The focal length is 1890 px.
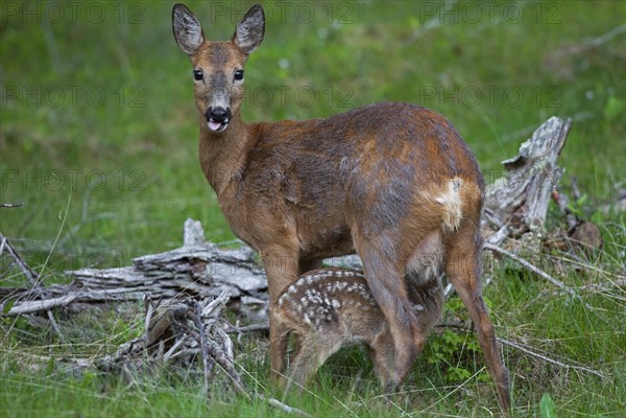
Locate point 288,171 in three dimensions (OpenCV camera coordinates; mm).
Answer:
(-164, -248, 12687)

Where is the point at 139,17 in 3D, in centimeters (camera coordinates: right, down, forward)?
(-280, -308, 3052)

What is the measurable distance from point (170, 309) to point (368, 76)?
13781 mm

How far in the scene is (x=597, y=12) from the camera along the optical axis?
27000 mm

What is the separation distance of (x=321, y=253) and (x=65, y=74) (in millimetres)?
15748

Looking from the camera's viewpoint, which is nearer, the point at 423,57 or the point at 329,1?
the point at 423,57

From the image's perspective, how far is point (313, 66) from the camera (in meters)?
25.2

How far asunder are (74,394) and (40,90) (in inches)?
686

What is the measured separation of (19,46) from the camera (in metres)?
28.8

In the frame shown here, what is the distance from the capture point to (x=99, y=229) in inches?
741

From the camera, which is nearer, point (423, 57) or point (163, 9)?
point (423, 57)

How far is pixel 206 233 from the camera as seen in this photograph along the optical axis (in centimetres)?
1727

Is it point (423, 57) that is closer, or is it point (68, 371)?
point (68, 371)

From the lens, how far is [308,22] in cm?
2864

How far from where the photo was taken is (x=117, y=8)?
101 ft

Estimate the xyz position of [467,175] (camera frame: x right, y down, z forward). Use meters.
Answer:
(0.91, -0.20, 11.14)

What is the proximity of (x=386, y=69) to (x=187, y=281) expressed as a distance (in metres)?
11.3

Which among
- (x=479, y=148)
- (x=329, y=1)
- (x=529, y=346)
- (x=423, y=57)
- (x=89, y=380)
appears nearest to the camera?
(x=89, y=380)

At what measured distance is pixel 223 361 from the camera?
423 inches

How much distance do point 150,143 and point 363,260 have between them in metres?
13.0

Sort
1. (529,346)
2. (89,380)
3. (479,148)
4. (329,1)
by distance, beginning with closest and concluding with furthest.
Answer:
(89,380) → (529,346) → (479,148) → (329,1)

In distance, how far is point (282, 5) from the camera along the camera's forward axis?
30547mm

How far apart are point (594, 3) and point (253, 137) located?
48.6ft
